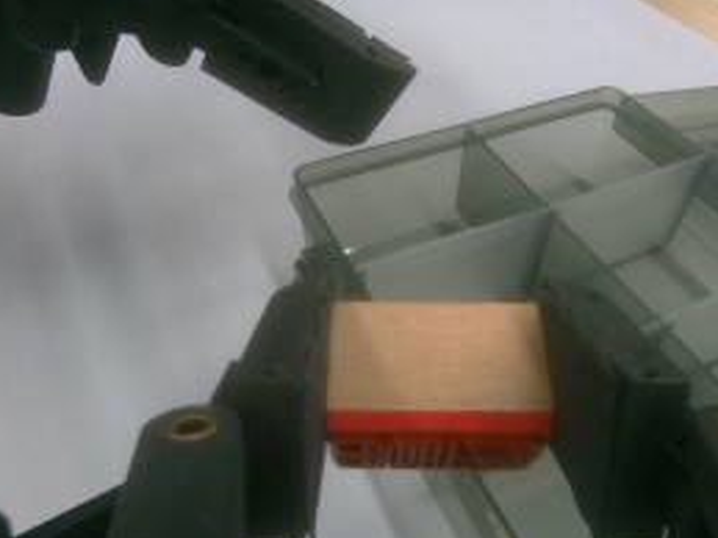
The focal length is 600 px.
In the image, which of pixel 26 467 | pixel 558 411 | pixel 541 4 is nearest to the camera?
pixel 558 411

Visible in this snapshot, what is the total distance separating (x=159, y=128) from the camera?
285 mm

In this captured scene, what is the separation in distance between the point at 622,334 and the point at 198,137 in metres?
0.243

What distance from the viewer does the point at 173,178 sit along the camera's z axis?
0.855ft

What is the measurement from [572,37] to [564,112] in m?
0.148

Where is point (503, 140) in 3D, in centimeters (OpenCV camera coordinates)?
(5.3, -4.7, 22.0)

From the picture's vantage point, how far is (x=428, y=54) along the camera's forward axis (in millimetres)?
333

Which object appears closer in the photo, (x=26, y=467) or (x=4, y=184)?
(x=26, y=467)

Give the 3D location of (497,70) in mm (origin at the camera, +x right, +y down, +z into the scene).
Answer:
(74, -105, 320)

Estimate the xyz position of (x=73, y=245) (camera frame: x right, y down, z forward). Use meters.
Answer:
(-0.108, -0.009, 0.233)

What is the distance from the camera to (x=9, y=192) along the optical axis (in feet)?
0.838

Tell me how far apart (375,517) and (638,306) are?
89 millimetres

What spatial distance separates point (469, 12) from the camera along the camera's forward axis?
36.7 centimetres

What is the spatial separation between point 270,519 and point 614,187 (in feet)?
0.516

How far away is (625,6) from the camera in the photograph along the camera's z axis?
0.372 meters

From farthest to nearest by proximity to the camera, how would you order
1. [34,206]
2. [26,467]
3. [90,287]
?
[34,206] → [90,287] → [26,467]

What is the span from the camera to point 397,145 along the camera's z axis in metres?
0.206

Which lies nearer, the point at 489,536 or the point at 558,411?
the point at 558,411

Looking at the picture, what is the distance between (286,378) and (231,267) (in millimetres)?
162

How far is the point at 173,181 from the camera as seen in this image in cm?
25.9

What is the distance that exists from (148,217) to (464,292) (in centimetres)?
13.2

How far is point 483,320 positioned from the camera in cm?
8.9

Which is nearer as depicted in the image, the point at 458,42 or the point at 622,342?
the point at 622,342
